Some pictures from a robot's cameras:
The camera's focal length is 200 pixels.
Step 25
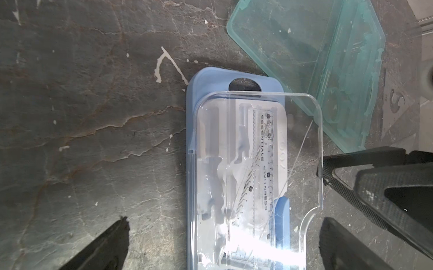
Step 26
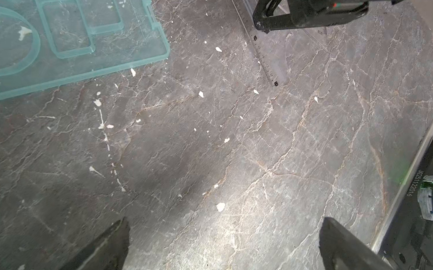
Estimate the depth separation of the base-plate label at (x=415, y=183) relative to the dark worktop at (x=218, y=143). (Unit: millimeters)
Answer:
60
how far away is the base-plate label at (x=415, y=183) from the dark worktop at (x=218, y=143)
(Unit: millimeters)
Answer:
265
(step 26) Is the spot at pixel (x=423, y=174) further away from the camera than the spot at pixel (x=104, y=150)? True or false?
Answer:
True
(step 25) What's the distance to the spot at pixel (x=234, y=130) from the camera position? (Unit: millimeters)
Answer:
157
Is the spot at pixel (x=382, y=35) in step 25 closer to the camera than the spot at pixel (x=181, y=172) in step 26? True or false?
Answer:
False
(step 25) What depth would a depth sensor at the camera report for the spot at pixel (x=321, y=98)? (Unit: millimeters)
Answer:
258
